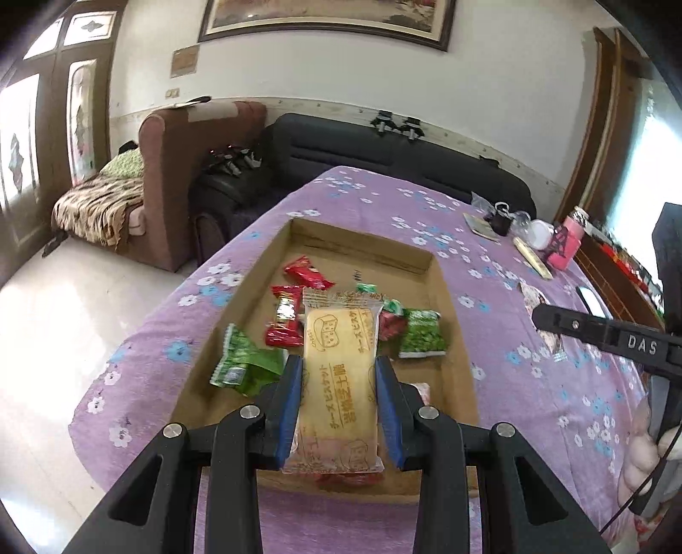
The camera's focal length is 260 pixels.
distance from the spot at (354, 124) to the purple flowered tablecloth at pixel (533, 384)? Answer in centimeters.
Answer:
Close to 169.6 centimeters.
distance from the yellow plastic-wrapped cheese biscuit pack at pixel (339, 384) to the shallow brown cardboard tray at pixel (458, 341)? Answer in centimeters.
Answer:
Close to 16.4 centimeters.
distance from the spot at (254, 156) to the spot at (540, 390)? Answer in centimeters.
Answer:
Close to 168.8 centimeters.
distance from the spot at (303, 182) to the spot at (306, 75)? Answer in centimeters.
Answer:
Close to 85.7 centimeters.
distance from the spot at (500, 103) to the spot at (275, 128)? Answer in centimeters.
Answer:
Close to 154.4 centimeters.
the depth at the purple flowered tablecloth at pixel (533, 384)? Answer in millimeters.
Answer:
237 millimeters or so.
